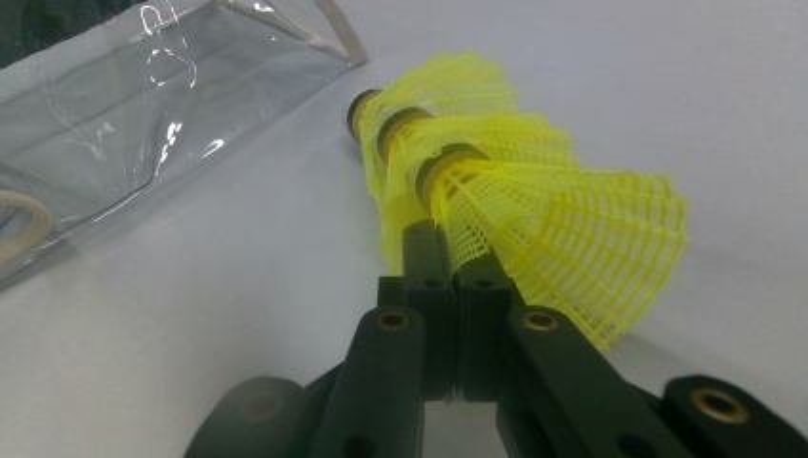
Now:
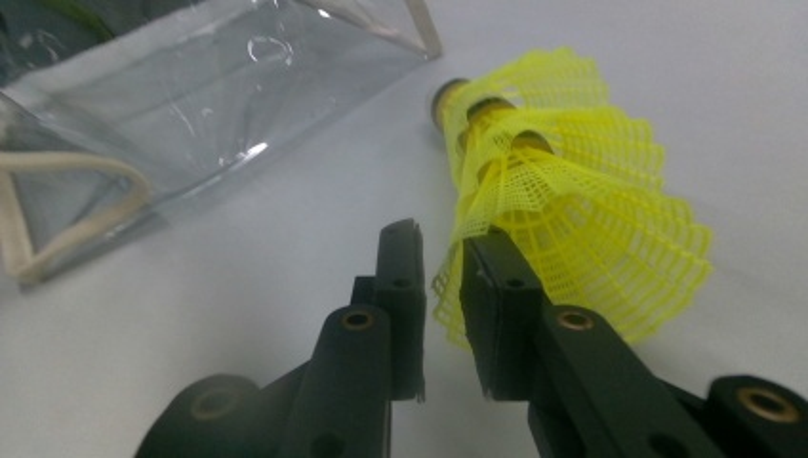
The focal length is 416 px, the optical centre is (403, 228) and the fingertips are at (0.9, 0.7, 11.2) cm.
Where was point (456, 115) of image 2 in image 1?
[373, 127]
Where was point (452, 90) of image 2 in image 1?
[366, 101]
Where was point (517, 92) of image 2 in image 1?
[431, 100]
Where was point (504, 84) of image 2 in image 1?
[417, 93]
